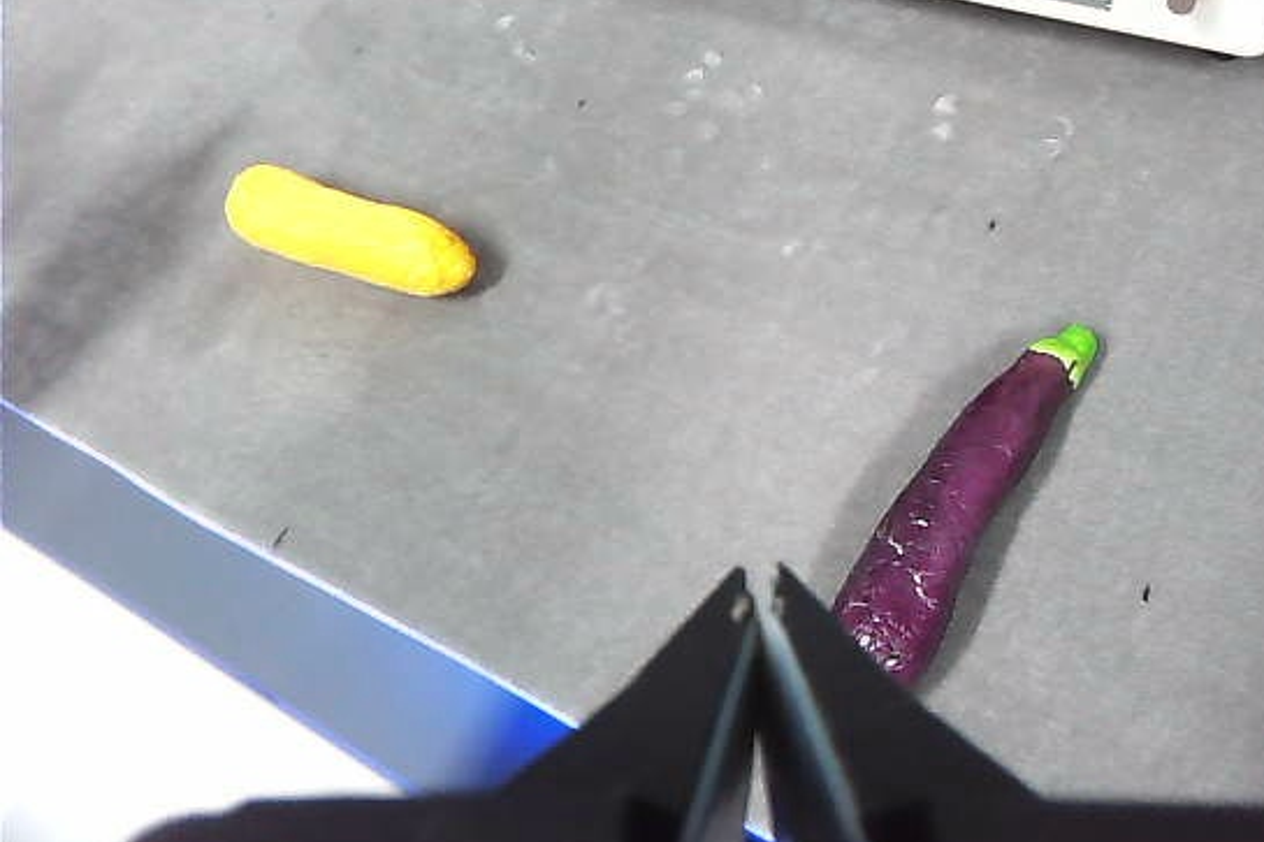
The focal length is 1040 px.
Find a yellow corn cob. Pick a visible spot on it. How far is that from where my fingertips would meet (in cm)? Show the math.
Where the fingertips would meet: pixel (760, 592), depth ≈ 13.4 cm
Yellow corn cob: pixel (286, 214), depth ≈ 47.9 cm
Ahead = object depth − fingertip depth = 47.9 − 13.4 = 34.5 cm
Right of the fingertips ≈ -21.6 cm
Down from the fingertips ≈ -10.6 cm
Total distance = √(ahead² + right² + down²) = √(34.5² + (-21.6)² + (-10.6)²) = 42.1 cm
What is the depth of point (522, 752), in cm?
38.8
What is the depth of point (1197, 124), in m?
0.441
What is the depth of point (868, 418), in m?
0.414
